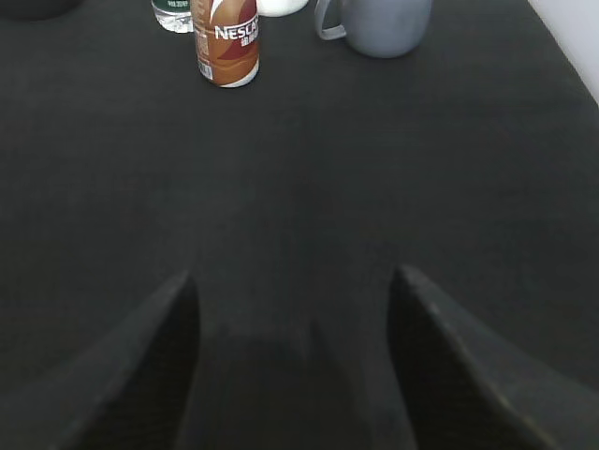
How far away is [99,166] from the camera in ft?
1.074

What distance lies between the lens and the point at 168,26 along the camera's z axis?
1.409 feet

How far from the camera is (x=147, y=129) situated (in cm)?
35.1

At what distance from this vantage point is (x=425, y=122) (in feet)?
1.189

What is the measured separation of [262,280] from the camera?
275 mm

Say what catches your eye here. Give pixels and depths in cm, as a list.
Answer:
- coffee [228,42]: 34.7 cm
- grey mug [380,22]: 39.0 cm

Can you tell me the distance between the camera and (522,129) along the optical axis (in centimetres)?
35.9

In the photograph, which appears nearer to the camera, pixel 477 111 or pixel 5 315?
pixel 5 315

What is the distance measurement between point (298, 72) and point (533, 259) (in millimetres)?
236

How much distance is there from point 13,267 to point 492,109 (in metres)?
0.359

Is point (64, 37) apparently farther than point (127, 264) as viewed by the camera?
Yes

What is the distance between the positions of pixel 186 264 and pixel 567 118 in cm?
31.3

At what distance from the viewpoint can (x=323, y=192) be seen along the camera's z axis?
0.318m

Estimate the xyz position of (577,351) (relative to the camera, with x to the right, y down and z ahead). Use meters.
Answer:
(0.151, 0.079, 0.255)

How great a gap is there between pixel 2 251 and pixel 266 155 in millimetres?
179

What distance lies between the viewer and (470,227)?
0.993 feet

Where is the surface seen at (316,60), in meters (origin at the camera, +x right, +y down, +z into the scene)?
(0.013, -0.131, 0.408)
